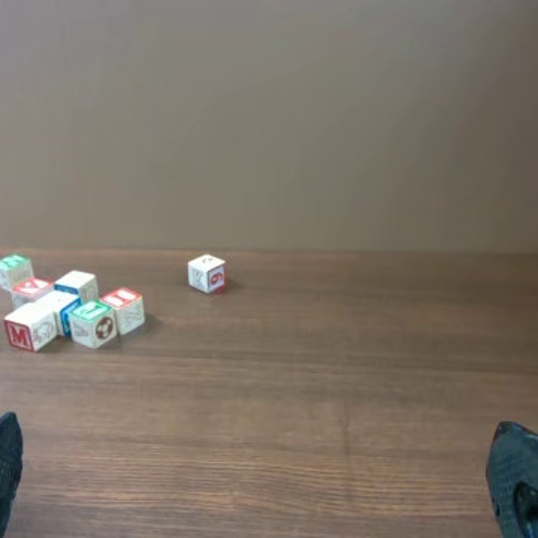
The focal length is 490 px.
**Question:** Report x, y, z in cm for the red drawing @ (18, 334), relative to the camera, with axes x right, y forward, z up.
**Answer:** [-21.0, 42.8, -5.9]

